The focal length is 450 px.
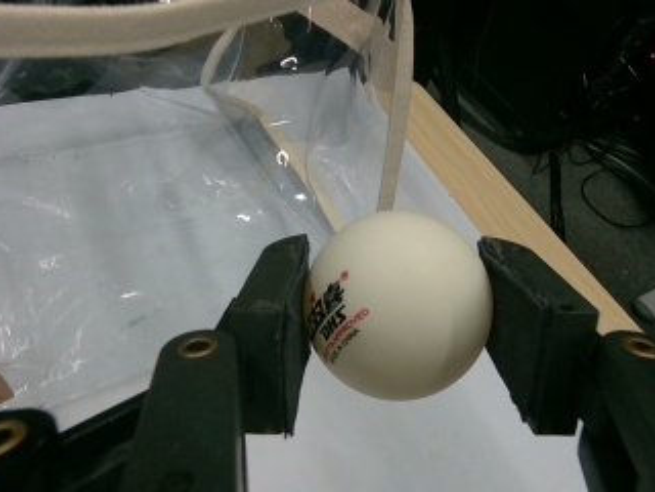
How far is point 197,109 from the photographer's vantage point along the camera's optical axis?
15.96 inches

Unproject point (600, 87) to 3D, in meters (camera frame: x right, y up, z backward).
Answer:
(1.010, 0.587, -1.568)

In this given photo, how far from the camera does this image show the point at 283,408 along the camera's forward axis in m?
0.08

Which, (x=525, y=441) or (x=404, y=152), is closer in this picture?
(x=525, y=441)

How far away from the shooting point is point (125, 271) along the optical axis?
1.003 feet

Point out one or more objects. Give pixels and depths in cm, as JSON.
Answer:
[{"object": "white ball", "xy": [400, 304], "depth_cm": 8.0}]

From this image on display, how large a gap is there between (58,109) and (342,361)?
1.293ft

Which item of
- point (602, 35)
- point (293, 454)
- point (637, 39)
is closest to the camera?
point (293, 454)

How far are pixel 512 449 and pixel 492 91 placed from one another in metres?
1.47

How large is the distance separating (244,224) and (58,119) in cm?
17.9

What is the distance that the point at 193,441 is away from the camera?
2.07 inches

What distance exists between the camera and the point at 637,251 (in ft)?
4.37

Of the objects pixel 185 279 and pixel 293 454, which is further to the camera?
pixel 185 279

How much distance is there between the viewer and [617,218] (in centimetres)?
140.7

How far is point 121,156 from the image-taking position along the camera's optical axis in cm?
36.7

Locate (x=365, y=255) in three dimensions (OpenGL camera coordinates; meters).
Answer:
(0.007, -0.002, -0.086)

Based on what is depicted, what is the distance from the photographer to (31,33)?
0.10 m

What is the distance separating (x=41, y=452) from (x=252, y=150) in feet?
1.17
